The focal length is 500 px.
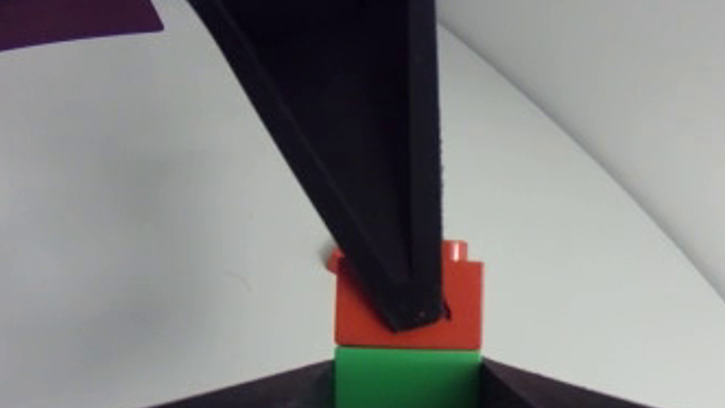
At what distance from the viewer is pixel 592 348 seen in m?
0.387

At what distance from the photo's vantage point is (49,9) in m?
0.534

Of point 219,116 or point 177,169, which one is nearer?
point 177,169

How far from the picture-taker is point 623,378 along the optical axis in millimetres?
370

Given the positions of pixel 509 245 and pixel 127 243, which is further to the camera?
pixel 509 245

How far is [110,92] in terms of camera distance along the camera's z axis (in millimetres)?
445

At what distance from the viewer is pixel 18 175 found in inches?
13.12

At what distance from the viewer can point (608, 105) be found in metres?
0.659

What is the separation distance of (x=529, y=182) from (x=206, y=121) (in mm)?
363

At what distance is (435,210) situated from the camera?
9.5 cm

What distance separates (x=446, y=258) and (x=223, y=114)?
0.407m

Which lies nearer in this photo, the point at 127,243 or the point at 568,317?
the point at 127,243

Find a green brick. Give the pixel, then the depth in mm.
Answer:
(407, 393), 105 mm

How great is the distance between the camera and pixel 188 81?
49.8cm

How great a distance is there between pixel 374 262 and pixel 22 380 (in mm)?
256

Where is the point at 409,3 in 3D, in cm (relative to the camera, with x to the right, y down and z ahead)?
(0.9, -4.0, 9.2)

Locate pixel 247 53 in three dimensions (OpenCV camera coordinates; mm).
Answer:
(-23, -30, 96)

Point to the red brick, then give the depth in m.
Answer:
[464, 300], 0.108 m
